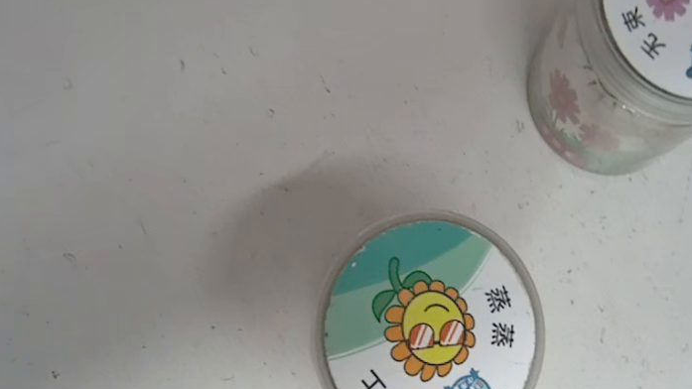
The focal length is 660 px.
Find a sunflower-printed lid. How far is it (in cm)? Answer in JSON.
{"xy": [434, 319], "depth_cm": 23.9}
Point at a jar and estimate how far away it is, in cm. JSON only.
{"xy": [665, 46], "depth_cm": 25.1}
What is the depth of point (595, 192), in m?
0.33
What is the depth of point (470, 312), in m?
0.24
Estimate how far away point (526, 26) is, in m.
0.34
